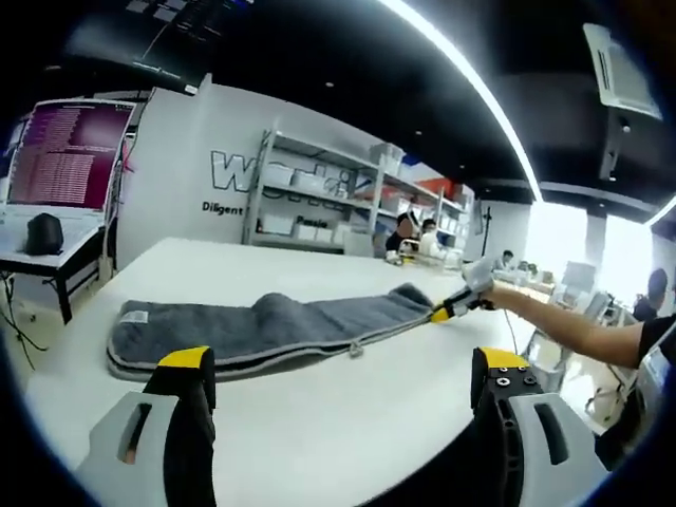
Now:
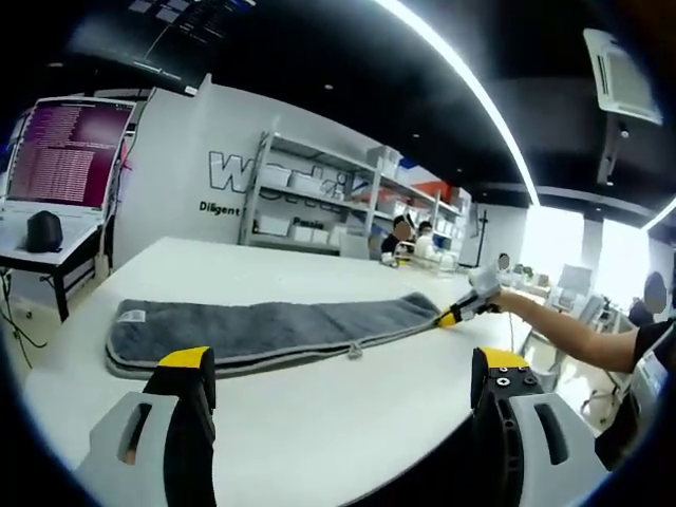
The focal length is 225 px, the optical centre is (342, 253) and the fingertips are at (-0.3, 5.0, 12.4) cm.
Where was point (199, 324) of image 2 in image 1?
[201, 325]
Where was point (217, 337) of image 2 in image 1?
[218, 337]
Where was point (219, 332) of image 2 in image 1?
[221, 332]
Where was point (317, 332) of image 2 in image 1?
[318, 330]
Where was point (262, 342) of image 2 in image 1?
[263, 341]
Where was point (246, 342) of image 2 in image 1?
[248, 342]
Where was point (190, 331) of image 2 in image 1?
[192, 331]
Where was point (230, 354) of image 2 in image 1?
[232, 354]
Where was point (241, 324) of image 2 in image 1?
[243, 324]
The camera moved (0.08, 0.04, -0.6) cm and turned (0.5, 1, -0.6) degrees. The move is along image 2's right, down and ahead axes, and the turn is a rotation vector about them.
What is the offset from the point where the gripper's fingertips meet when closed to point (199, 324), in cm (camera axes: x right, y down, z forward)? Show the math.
Same point in image 1: (201, 325)
Lens distortion: too large to triangulate
Estimated depth ≈ 27.3 cm
Right of the camera ≈ -21.3 cm
Down from the camera ≈ 10.6 cm
Offset = (right, down, depth) - fingertips = (-21.3, 10.6, 27.3) - (-0.3, 5.0, 12.4) = (-21.0, 5.6, 14.9) cm
Would closing now pinch that exact spot? no
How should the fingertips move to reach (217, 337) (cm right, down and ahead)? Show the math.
Same point in image 1: (218, 337)
Lens distortion: too large to triangulate
Estimated depth ≈ 26.1 cm
Right of the camera ≈ -17.3 cm
Down from the camera ≈ 11.6 cm
Offset = (right, down, depth) - fingertips = (-17.3, 11.6, 26.1) - (-0.3, 5.0, 12.4) = (-17.0, 6.6, 13.7) cm
Would closing now pinch that exact spot? no
